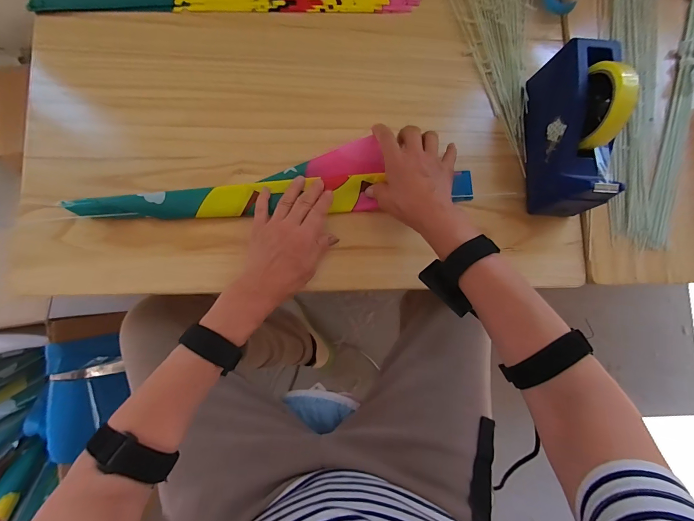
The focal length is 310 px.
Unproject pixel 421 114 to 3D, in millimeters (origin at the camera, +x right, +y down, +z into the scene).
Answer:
(110, -215, 465)

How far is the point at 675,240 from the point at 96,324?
0.98 m

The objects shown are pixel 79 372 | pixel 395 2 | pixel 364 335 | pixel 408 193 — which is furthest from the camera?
pixel 364 335

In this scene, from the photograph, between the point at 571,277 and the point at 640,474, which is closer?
the point at 640,474

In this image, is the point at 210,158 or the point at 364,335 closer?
the point at 210,158

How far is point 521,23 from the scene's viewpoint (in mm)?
475

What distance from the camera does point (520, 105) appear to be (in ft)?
1.51

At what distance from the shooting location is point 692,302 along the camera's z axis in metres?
1.02

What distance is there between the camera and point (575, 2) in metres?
0.48

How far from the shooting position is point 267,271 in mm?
348

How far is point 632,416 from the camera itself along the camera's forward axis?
229 mm

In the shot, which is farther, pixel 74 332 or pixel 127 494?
pixel 74 332

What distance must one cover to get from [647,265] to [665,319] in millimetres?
885

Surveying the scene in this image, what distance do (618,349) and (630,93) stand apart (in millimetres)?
1199

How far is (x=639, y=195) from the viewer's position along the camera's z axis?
460mm

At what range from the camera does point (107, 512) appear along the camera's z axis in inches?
9.62

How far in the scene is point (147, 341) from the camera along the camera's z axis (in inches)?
19.11

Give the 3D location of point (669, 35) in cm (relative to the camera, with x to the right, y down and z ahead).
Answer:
(51.0, -35.5, 49.6)

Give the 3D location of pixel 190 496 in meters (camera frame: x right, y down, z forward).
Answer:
(-0.183, 0.276, 0.368)

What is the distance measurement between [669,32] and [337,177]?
0.58 meters

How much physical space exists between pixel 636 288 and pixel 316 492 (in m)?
1.32

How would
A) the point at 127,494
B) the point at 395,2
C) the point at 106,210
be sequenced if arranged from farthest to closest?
1. the point at 395,2
2. the point at 106,210
3. the point at 127,494

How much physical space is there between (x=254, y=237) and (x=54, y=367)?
0.48m
